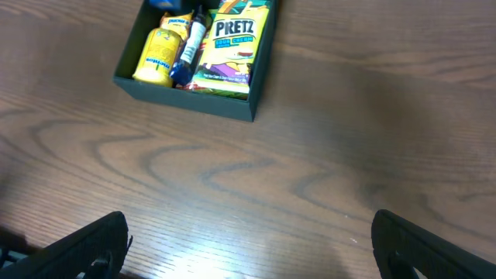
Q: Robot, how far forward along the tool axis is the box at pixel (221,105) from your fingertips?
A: Approximately 270 mm.
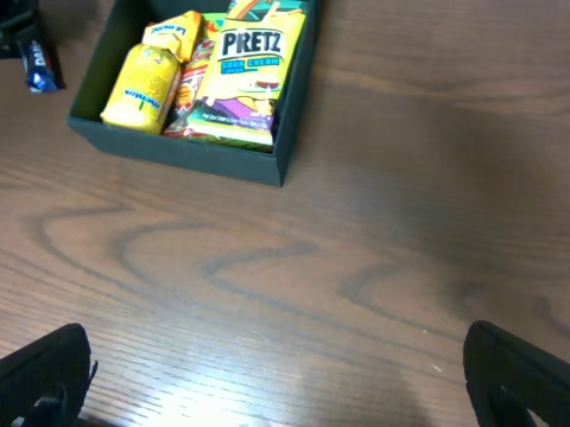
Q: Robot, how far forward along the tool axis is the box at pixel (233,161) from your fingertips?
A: Approximately 270 mm.
